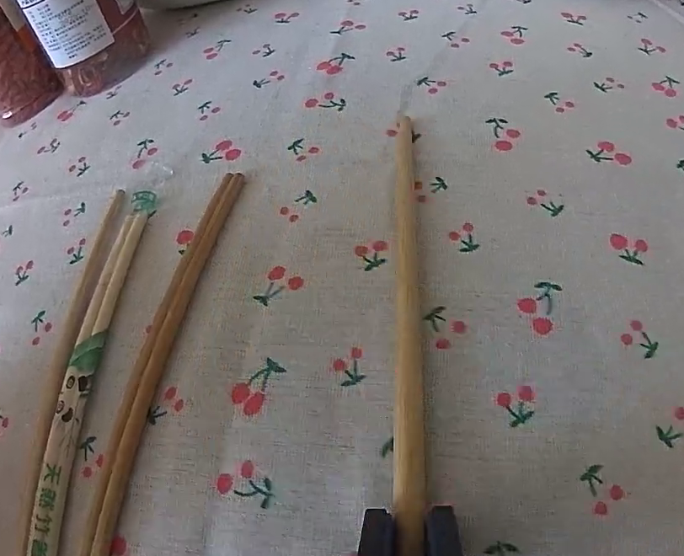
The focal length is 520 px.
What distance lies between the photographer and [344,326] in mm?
151

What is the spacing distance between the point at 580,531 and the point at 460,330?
65 millimetres

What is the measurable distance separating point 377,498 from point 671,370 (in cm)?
9.1

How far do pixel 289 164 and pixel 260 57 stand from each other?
8.4cm

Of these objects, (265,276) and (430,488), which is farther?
(265,276)

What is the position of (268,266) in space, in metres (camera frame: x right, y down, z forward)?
(-0.024, -0.004, 0.169)

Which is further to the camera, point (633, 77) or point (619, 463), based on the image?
point (633, 77)

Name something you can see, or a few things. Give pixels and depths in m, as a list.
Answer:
- single wooden chopstick [405,321]: 0.147 m

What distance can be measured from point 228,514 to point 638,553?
0.356 feet

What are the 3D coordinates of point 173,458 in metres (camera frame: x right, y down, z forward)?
(-0.050, 0.049, 0.138)

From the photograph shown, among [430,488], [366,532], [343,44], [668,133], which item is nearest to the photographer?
[366,532]

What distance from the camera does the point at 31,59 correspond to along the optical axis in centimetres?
24.4

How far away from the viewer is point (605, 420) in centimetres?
12.2

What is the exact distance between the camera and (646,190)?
0.16 metres

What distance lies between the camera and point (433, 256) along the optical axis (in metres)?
0.16

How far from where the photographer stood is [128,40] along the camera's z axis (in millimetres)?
250

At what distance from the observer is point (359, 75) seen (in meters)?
0.22

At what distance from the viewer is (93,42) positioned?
23.3 cm
